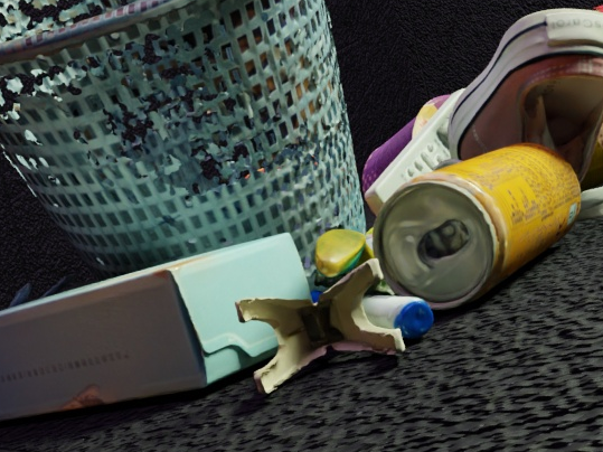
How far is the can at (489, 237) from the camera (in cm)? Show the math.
Edge pixels: (388, 284), (561, 157)
Physical size: about 10.1 cm
Size in pixels = sqrt((561 - 388)^2 + (284 - 157)^2) = 215 px
Focal length: about 1030 px
Distance from the camera = focal length * physical size / size in pixels = 1030 * 10.1 / 215 = 48.4 cm
